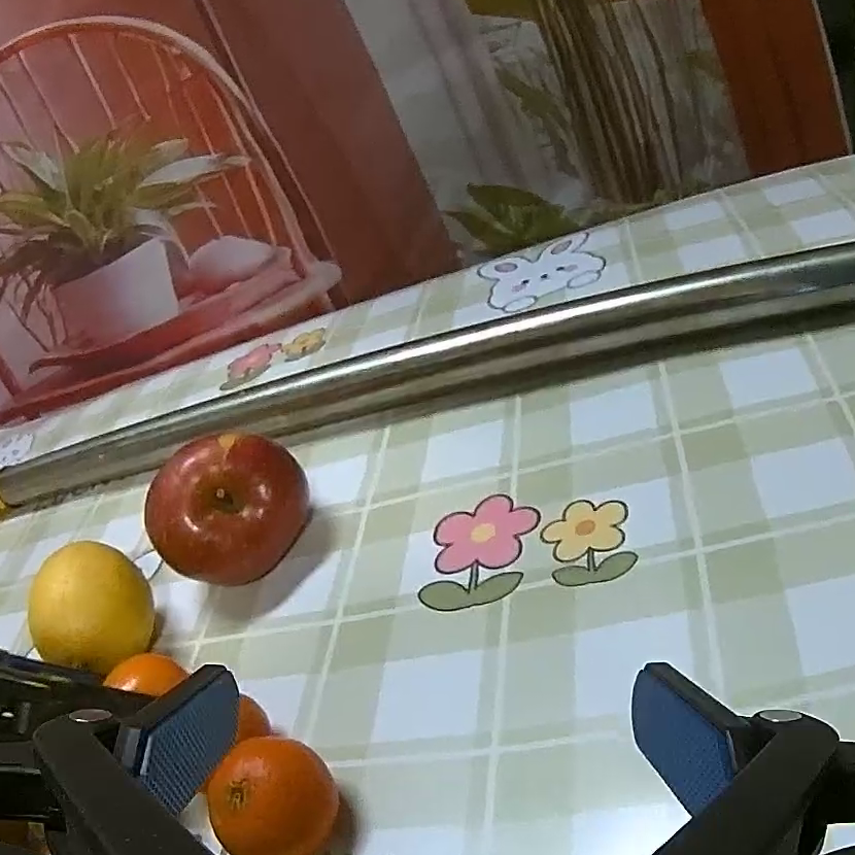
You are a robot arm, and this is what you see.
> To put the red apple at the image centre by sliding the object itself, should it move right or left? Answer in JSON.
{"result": "right"}
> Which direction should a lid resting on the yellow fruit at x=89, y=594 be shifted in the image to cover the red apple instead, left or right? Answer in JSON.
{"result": "right"}
